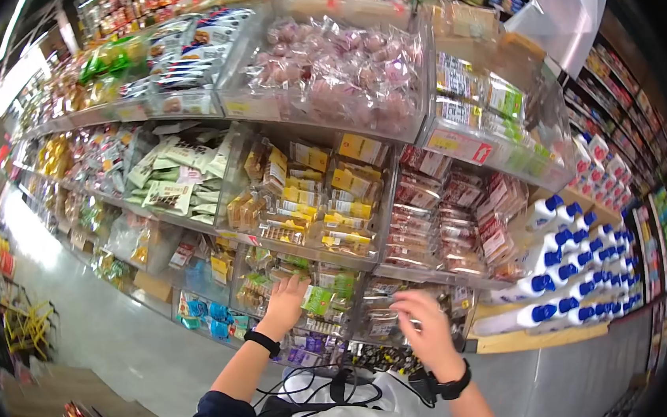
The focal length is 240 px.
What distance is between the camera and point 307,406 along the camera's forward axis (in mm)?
355

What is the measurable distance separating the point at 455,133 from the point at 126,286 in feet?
3.960

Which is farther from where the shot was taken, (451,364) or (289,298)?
(289,298)

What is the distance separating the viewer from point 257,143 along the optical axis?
0.502 metres

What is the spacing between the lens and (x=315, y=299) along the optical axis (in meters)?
0.520

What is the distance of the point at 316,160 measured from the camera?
52.4cm

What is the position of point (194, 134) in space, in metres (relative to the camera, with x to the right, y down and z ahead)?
(-0.331, -0.181, 0.495)

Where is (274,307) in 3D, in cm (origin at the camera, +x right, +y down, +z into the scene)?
(-11.7, 19.7, 44.5)

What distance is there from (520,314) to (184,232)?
1002 mm

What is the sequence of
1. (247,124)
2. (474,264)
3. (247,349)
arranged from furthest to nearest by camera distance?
(247,124), (474,264), (247,349)

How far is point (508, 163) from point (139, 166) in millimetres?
797

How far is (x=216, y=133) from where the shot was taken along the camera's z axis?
20.10 inches

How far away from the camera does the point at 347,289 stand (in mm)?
554

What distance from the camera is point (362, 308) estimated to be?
0.556 metres

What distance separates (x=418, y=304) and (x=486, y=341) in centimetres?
44.1

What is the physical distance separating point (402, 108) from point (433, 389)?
421mm

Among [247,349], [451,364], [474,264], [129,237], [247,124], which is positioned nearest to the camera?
[451,364]

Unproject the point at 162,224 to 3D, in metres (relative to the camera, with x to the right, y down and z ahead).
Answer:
(-0.537, 0.047, 0.632)

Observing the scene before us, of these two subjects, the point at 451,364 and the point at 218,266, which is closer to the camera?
the point at 451,364

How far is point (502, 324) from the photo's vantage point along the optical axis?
1.330 ft

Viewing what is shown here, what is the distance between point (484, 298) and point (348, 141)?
539mm

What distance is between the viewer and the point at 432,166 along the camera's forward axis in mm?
462
